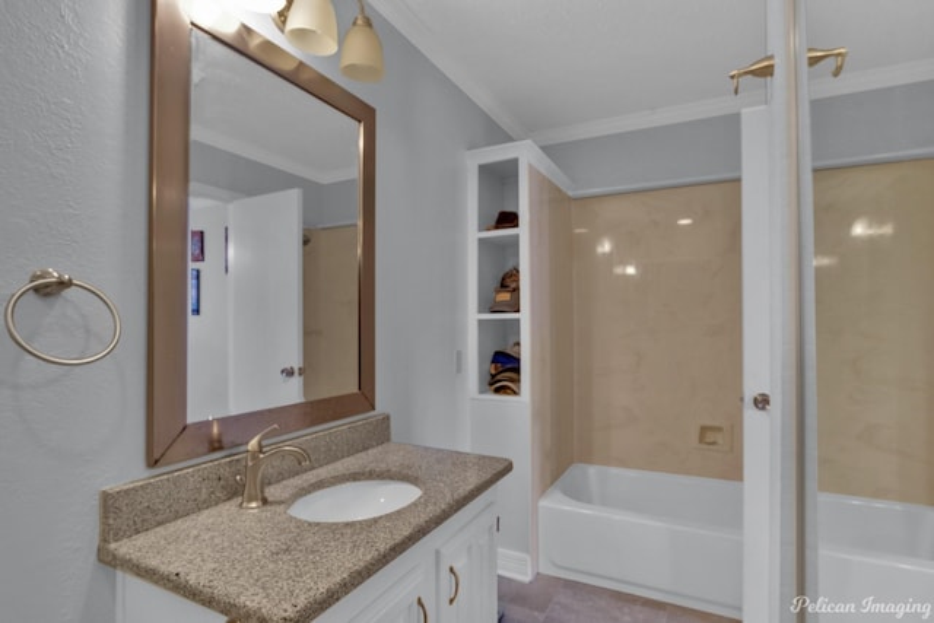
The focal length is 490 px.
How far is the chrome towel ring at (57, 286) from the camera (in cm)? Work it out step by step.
Edges: (4, 318), (121, 319)
True size ≈ 21.6 cm
Size in the image = √((121 - 4)² + (319 - 318)²) = 117 px
Depth = focal length × true size / size in the image = 490 × 21.6 / 117 = 90.5 cm
